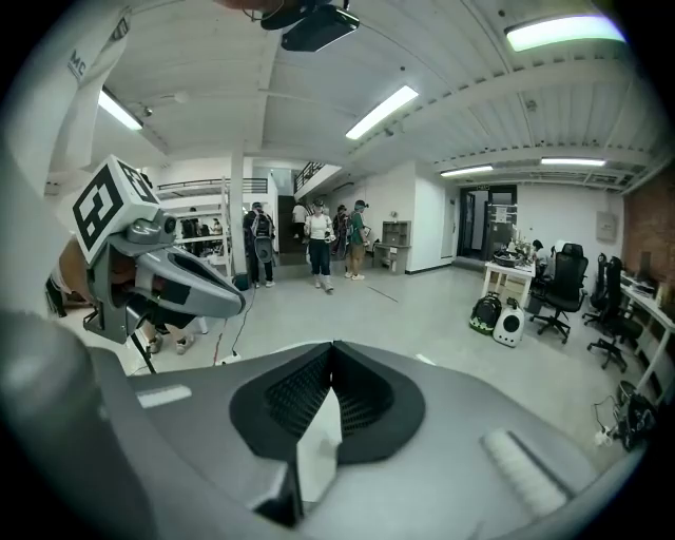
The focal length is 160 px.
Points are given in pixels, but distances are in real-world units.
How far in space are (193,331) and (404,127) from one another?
3791 mm

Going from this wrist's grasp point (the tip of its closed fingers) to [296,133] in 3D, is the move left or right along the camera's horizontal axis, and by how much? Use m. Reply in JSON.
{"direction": "left", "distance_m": 0.647}

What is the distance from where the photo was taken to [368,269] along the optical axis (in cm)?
404.6

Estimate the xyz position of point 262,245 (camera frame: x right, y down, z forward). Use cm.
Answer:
(-125.9, -35.0, 261.6)

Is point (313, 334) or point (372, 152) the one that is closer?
point (313, 334)

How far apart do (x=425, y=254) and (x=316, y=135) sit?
3.523 meters

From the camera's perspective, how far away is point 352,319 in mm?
1843

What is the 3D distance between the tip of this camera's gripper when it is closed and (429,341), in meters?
1.730

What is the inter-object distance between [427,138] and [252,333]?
3.931 m

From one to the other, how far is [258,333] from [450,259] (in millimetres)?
5272

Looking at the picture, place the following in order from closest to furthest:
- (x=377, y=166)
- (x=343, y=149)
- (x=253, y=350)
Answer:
1. (x=253, y=350)
2. (x=343, y=149)
3. (x=377, y=166)

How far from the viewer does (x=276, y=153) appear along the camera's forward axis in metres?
2.591

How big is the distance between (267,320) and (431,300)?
2.357 meters

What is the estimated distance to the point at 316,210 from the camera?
8.810 feet

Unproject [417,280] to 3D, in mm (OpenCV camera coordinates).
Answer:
(1748, 311, 3193)

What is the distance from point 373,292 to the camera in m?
2.610

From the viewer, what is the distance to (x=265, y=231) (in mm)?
2652

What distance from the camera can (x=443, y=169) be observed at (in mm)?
3014

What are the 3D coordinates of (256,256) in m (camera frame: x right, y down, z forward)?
(-1.420, -0.157, 2.739)

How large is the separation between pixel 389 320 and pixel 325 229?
178.1cm

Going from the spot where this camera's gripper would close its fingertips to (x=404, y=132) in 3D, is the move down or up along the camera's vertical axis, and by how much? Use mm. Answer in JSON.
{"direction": "up", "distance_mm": 2022}

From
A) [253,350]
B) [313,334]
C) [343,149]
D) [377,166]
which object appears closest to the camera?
[253,350]

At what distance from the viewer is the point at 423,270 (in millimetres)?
3766

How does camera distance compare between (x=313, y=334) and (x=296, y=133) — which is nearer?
(x=313, y=334)

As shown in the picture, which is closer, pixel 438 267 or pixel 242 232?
pixel 242 232

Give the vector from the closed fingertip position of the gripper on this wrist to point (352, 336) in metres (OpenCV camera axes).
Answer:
(0.185, 0.666, 1.419)

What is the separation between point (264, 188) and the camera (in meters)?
7.461
